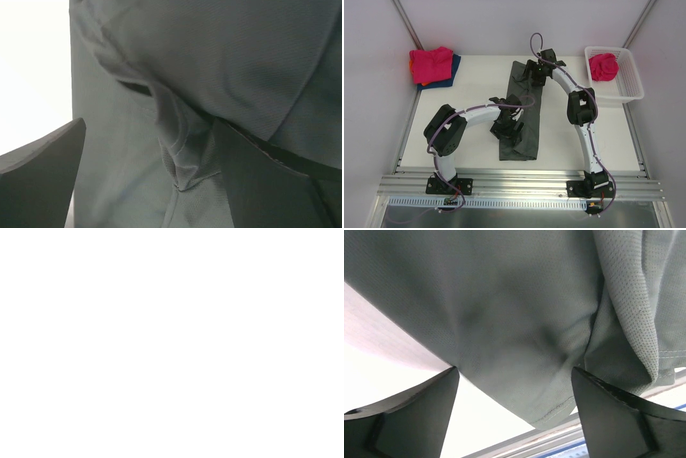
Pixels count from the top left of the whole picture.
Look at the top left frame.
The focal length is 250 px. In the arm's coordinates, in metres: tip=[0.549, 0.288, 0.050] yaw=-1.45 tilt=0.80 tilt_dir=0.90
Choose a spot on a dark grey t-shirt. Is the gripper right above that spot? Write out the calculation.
Dark grey t-shirt: pixel (232, 22)
Where the gripper would land: (159, 114)
Offset right in the picture ≈ 0.034 m
Offset up in the picture ≈ 0.055 m
Picture right, in the arm's axes = (cos(yaw), sin(yaw)) = (cos(-1.45), sin(-1.45)) = (0.121, -0.993)
Picture up, in the arm's axes = (-sin(yaw), cos(yaw)) = (0.993, 0.121)
Move = offset right · picture right + offset up · picture up = 0.034 · (0.121, -0.993) + 0.055 · (0.993, 0.121) = (0.059, -0.027) m
Goal = tip + move = (0.549, 0.288) + (0.059, -0.027) = (0.608, 0.261) m
Distance to move = √(0.059² + (-0.027)²) = 0.065 m
Lined up (within 0.02 m)? 0.065 ≥ 0.02, so no
